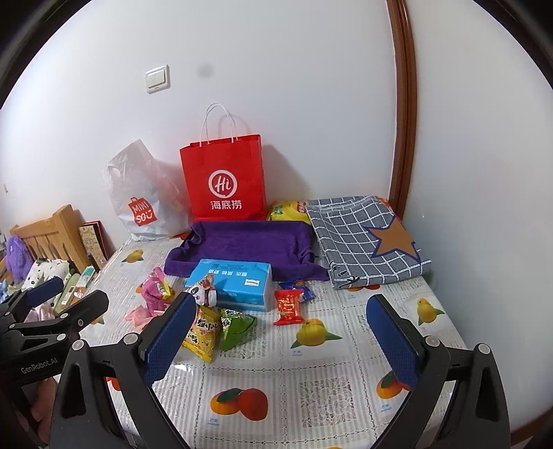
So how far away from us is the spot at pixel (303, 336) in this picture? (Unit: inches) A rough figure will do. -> 13 inches
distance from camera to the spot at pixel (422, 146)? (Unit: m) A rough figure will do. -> 0.51 meters
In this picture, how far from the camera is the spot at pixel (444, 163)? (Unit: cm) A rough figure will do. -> 42 centimeters
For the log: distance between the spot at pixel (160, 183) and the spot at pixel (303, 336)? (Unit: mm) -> 552 millimeters
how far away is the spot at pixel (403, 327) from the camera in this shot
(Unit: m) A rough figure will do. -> 0.08 meters
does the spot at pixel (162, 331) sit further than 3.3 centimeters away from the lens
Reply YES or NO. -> YES
